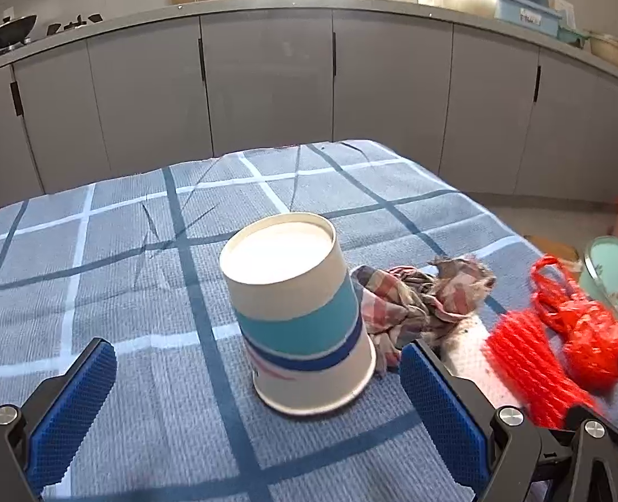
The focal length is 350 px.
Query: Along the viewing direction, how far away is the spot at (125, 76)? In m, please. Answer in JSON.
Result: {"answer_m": 0.980}
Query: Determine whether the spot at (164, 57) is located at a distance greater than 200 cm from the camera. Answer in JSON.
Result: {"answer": false}
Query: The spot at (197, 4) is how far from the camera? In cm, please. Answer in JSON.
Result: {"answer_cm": 86.7}
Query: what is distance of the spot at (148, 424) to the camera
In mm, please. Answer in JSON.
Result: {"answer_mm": 162}
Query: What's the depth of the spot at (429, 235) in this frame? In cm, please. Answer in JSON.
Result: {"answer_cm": 32.3}
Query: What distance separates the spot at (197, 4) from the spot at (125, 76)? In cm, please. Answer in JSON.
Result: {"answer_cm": 35.6}
